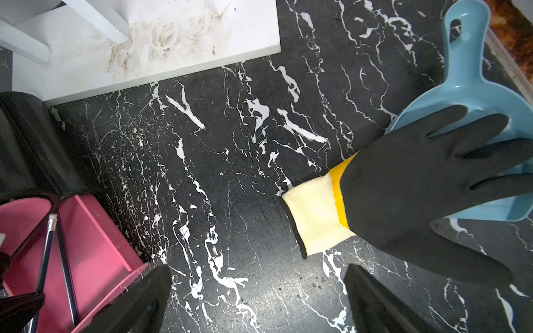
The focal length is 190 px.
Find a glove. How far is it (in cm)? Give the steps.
Position in the image: (419, 176)
Edge pixels: (398, 257), (418, 120)
Size in the image = √((418 - 398)² + (257 - 120)²) = 138 px
Physical size ≈ 13.3 cm
Distance from the camera = focal length × physical size / size in the image = 190 × 13.3 / 138 = 18.3 cm
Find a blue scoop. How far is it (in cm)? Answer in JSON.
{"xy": [465, 88], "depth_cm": 19.1}
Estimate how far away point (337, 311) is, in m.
0.222
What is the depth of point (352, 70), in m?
0.234
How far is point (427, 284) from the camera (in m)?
0.206
